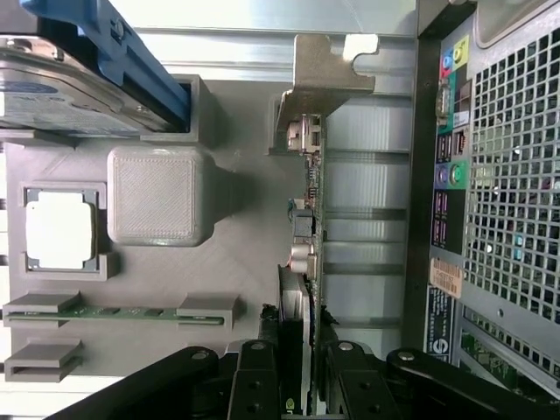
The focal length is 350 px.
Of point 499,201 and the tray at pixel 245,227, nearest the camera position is point 499,201.
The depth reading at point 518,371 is 159 mm.
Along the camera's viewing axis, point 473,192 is 184 mm out.
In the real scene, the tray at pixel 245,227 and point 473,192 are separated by 142 mm, point to point.
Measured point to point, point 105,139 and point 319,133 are 169 mm apart.
